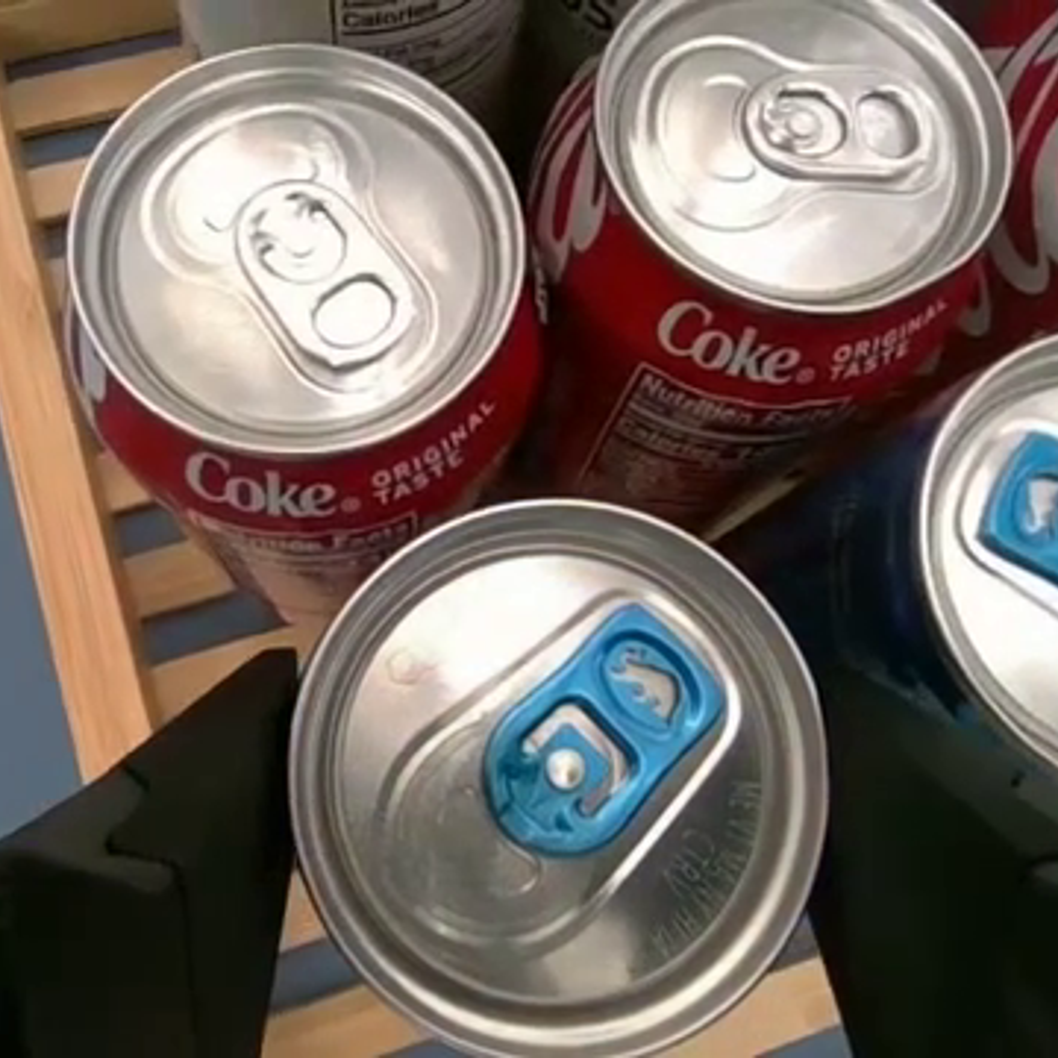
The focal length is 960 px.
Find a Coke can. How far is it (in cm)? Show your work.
Location: (307, 280)
Edges: (123, 468), (486, 137)
Size in pixels = sqrt((486 - 123)**2 + (468 - 137)**2) = 491 px
Real size ~ 6.1 cm
Distance from the camera = focal length * real size / size in pixels = 960 * 6.1 / 491 = 11.9 cm
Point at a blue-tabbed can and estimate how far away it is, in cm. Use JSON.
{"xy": [556, 762], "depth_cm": 8.3}
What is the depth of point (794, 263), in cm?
11.5
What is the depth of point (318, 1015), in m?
0.20
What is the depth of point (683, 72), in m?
0.12
